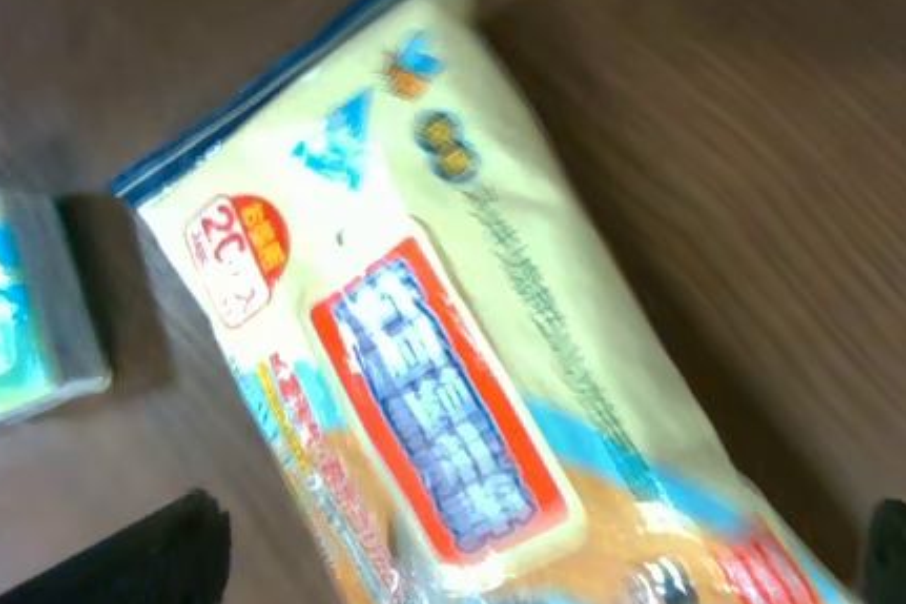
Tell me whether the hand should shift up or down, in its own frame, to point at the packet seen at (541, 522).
You'd move down.
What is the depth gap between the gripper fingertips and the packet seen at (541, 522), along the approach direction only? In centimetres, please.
Something like 6 cm.
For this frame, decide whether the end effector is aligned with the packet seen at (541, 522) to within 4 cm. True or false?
False.
